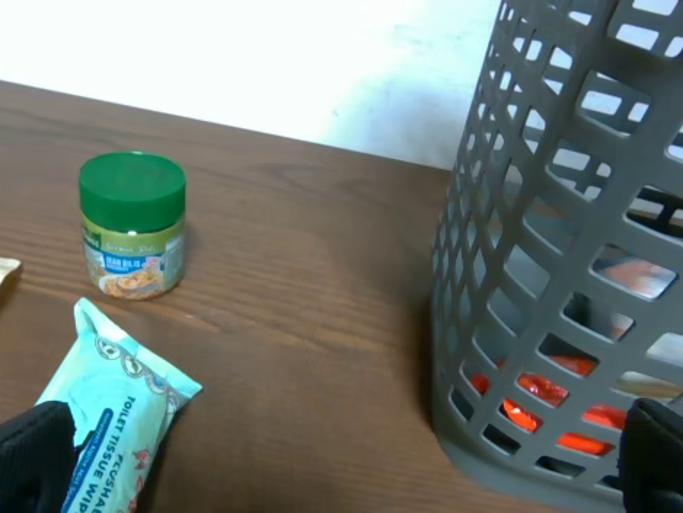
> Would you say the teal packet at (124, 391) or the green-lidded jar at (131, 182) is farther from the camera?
The more distant is the green-lidded jar.
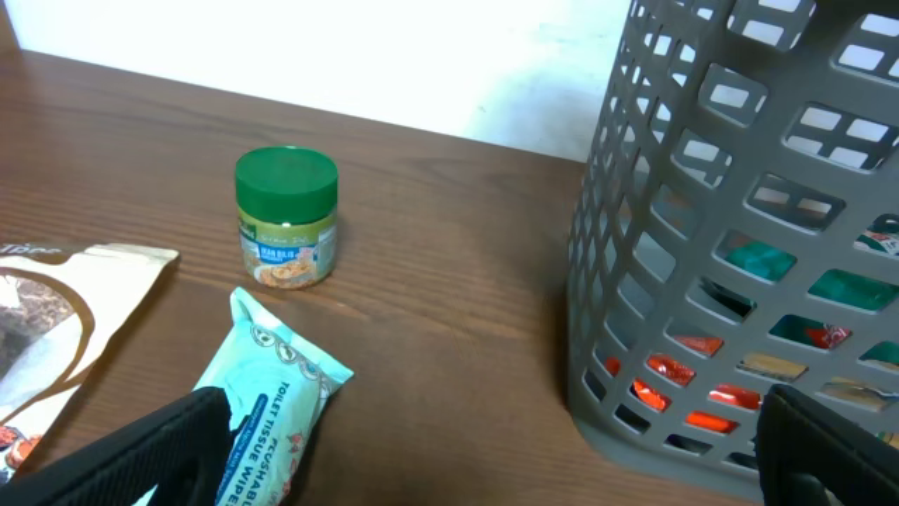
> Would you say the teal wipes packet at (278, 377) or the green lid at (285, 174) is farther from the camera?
The more distant is the green lid.
